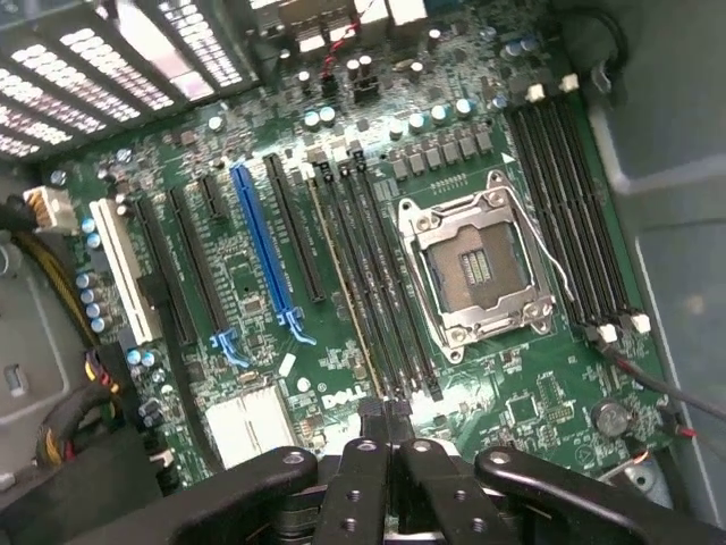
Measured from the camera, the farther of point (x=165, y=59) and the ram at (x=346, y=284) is the ram at (x=346, y=284).
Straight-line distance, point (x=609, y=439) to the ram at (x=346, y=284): 18.9 centimetres.
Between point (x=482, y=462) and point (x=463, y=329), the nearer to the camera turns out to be point (x=482, y=462).
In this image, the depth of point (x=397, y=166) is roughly 26.1 centimetres.
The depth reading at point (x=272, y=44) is 25.2 centimetres.
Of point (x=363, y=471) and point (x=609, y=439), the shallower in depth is point (x=363, y=471).
